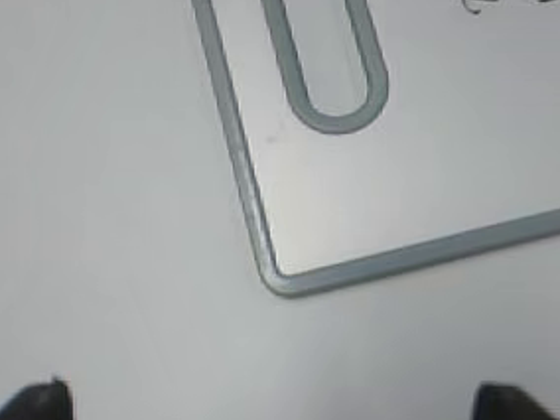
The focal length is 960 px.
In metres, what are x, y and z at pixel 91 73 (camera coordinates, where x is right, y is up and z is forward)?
(-0.077, 0.056, 0.393)

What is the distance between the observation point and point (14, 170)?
0.390 m

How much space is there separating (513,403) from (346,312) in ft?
0.845

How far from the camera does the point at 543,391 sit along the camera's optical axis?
14.16 inches

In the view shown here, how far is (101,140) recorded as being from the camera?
38.9 cm

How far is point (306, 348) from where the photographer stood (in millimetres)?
369

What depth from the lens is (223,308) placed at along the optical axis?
0.374 metres

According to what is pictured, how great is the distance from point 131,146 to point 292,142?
0.066 meters

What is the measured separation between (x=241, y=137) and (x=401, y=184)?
6.5 centimetres

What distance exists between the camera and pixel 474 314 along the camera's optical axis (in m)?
0.366

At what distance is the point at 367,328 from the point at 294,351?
2.9 cm

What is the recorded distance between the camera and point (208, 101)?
387mm

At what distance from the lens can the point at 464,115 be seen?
37.3 centimetres

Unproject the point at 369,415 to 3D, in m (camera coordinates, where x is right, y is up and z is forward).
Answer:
(0.033, -0.076, 0.363)

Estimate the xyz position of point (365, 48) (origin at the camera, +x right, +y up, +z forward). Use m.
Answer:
(0.034, 0.063, 0.379)

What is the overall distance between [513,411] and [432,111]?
0.273 metres

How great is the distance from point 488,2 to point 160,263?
16.3 centimetres

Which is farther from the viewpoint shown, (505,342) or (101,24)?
(101,24)

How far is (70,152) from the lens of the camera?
38.9 centimetres
